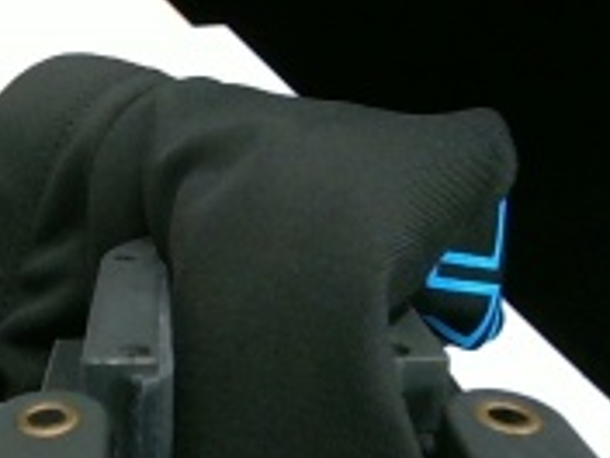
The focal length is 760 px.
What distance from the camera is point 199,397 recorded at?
3.11 inches

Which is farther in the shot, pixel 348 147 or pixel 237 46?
pixel 237 46

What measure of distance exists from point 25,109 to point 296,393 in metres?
0.086

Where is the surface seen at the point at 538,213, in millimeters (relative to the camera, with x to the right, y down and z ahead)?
(328, -21, 1157)

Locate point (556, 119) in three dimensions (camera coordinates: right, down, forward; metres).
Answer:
(0.336, -0.149, 1.109)

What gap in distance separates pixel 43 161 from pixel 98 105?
15mm

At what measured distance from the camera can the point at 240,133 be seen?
0.095m

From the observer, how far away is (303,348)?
7.8 cm

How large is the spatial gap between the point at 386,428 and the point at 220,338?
0.063 feet

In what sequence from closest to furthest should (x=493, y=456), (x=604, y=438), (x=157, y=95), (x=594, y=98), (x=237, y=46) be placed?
(x=493, y=456) < (x=157, y=95) < (x=604, y=438) < (x=237, y=46) < (x=594, y=98)

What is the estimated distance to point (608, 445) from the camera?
493 mm

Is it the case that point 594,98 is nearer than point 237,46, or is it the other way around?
point 237,46

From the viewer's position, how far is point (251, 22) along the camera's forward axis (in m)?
1.277

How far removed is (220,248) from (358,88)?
116.3 cm

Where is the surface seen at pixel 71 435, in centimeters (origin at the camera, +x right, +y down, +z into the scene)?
(-2.2, 1.9, 6.7)

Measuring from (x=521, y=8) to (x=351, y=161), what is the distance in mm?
1077

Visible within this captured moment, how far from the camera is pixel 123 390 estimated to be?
0.251ft

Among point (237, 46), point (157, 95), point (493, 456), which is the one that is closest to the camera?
point (493, 456)

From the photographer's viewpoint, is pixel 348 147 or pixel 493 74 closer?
pixel 348 147

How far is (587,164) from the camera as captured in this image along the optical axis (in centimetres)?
110.9

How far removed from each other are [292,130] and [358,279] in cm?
2.4

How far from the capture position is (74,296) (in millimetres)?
123

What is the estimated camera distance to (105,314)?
8.6cm
